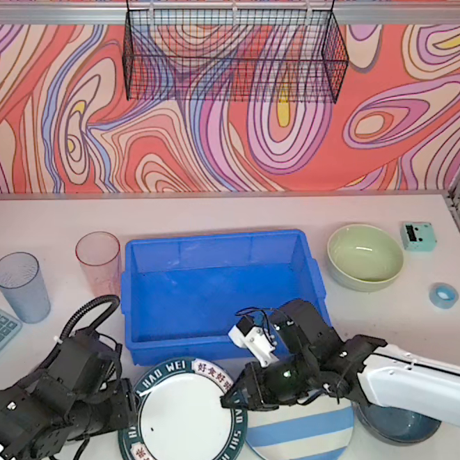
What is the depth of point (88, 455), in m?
0.836
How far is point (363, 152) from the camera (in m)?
1.206
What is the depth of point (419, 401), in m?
0.565
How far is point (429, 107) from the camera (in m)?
1.122
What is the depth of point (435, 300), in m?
1.045
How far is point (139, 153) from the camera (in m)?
1.190
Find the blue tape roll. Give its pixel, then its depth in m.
(439, 302), 1.043 m
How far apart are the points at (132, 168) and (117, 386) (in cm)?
65.2
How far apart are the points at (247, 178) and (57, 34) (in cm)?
53.8
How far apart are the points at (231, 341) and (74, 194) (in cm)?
64.1
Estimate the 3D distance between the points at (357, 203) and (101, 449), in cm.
82.3
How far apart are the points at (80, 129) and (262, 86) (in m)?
0.411
